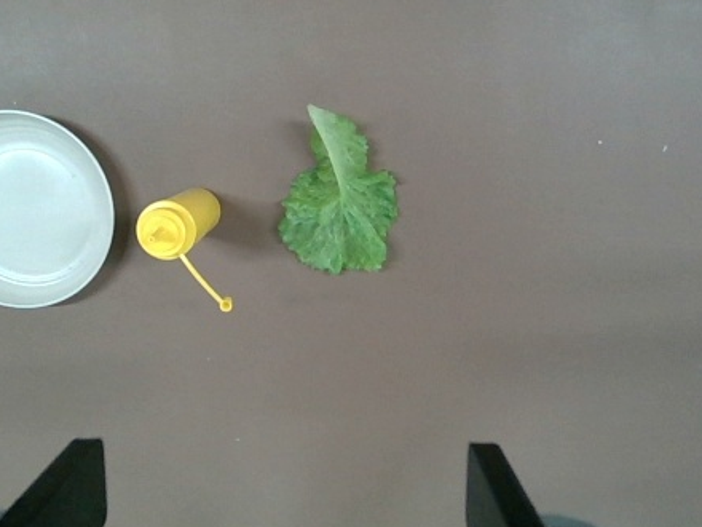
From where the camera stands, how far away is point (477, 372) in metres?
0.665

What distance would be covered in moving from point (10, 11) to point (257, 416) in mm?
482

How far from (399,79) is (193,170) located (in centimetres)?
22.4

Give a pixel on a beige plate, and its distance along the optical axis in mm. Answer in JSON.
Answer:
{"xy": [16, 210], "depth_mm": 618}

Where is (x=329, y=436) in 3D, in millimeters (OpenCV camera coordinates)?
(-24, 188, 681)

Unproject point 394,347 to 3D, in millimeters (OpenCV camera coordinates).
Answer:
(46, 88, 658)

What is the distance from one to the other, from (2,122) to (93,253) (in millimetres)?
155

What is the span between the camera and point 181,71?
0.593 meters

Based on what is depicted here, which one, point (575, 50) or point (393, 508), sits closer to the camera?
point (575, 50)

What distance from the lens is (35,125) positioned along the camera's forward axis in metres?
0.588

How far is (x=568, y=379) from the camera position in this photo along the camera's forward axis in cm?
66.7

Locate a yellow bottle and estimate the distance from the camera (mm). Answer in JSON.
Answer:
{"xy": [177, 225], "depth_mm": 479}

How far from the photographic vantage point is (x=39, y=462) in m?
0.686

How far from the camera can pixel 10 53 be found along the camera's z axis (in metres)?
0.588

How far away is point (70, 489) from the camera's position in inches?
5.16

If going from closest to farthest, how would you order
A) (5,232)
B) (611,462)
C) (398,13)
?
(398,13) < (5,232) < (611,462)

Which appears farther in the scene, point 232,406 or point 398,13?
point 232,406

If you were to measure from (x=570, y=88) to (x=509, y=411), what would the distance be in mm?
340

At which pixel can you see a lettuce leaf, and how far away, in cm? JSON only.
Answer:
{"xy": [340, 202], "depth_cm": 60.0}

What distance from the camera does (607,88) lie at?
1.969 feet
